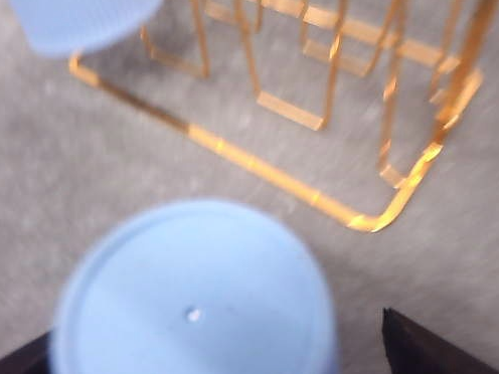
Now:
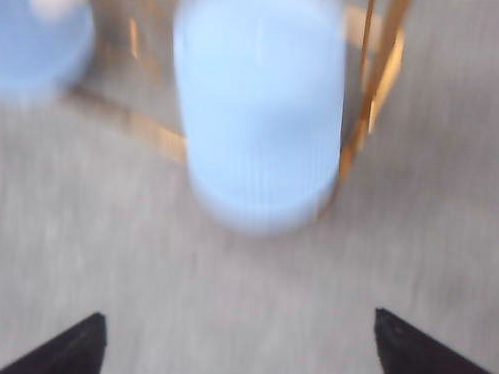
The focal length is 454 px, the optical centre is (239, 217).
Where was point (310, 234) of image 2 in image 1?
[364, 254]
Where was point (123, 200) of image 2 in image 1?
[133, 189]
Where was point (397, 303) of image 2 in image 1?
[486, 356]
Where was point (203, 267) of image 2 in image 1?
hidden
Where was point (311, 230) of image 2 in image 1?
[366, 249]
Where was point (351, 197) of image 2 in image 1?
[419, 217]
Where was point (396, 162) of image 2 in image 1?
[476, 186]
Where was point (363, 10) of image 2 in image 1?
[432, 45]
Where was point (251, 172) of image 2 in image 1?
moved
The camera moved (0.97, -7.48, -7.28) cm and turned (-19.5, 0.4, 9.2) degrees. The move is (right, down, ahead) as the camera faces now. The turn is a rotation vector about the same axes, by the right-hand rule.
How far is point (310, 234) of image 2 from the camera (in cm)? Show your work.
Match in image 1: (364, 254)
Lens distortion: small
Corrected for the turn = (364, 254) rotated by (19.5, -0.4, -9.2) degrees = (357, 76)
Disparity in y = 76 - 234 = -158 px
Pixels from centre = 76 - 217 = -141 px
Depth = (focal length · move down - pixels from centre · move ahead) / disparity = (454 · (-7.48) - (-141) · (-7.28)) / (-158) = (-3395.92 - 1026.48) / (-158) = -4422.4 / (-158) = 28.0 cm
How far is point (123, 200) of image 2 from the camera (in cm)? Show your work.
Match in image 1: (133, 189)
Lens distortion: small
Corrected for the turn = (133, 189) rotated by (19.5, -0.4, -9.2) degrees = (105, 44)
Disparity in y = 44 - 200 = -156 px
Pixels from centre = 44 - 217 = -173 px
Depth = (focal length · move down - pixels from centre · move ahead) / disparity = (454 · (-7.48) - (-173) · (-7.28)) / (-156) = (-3395.92 - 1259.44) / (-156) = -4655.36 / (-156) = 29.8 cm
